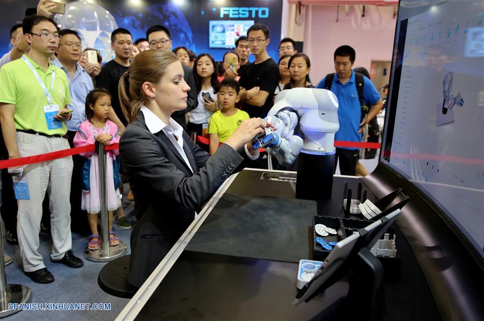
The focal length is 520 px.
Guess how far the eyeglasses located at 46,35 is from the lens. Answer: 302 cm
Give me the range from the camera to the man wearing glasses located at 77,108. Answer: 360 cm
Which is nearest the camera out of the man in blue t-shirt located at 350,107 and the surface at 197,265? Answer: the surface at 197,265
